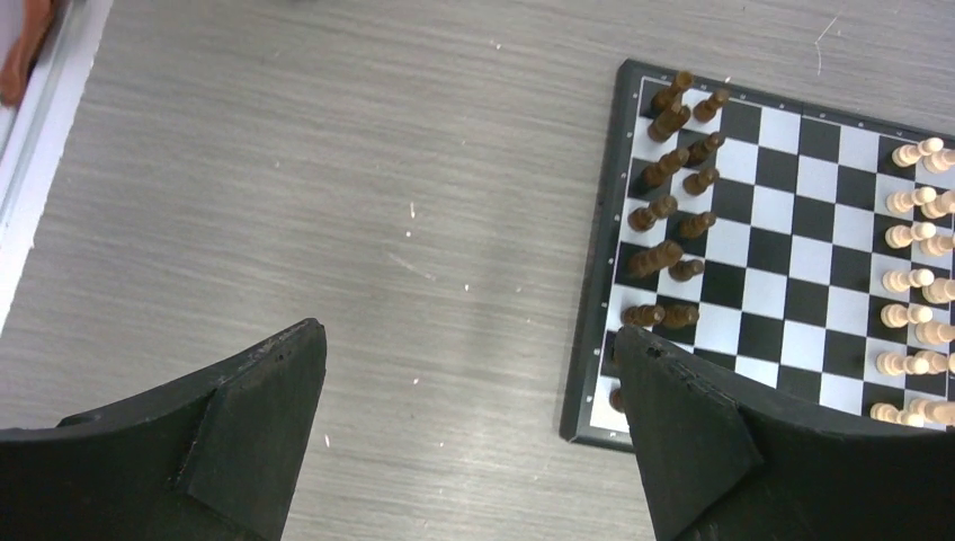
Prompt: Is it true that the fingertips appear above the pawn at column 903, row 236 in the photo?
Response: no

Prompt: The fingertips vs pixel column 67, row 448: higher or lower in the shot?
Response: higher

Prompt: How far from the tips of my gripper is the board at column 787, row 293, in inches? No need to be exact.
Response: 12

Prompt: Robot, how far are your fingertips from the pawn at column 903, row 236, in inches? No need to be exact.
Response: 15

